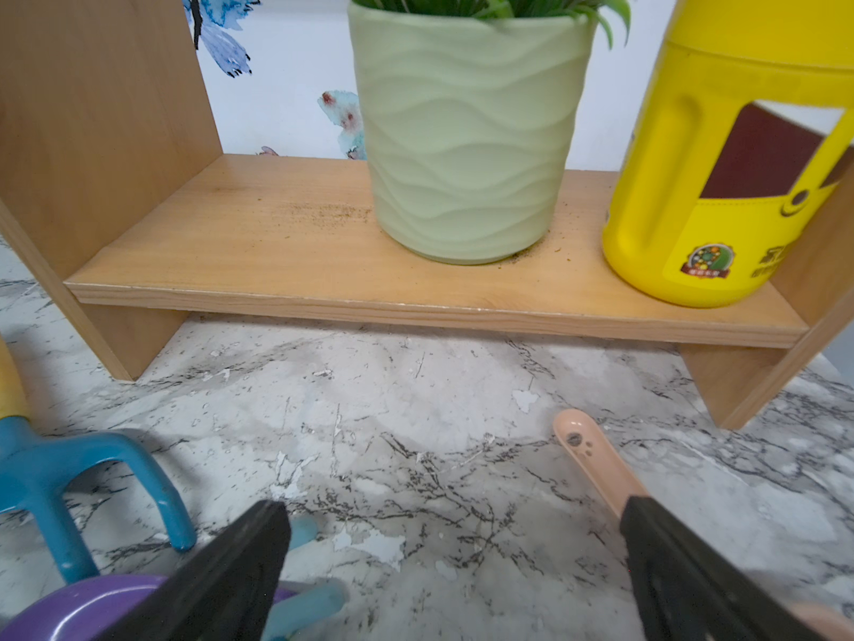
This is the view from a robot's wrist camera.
Q: the glossy blue plastic rake less than 11 centimeters from the end effector fingertips
Write 1 for yes and 0 for no.
A: 0
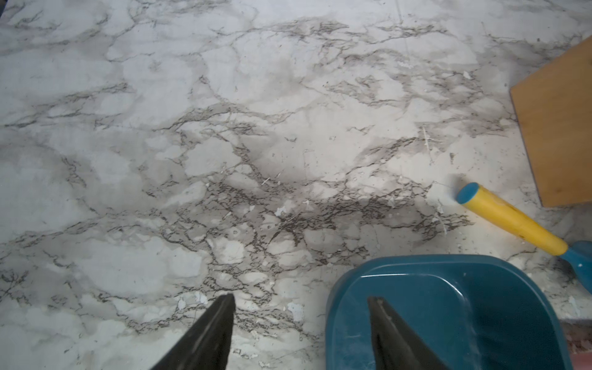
Q: the yellow handle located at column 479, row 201 less than 40 centimeters from the end effector fingertips
Write 1 for yes and 0 for no.
A: 1
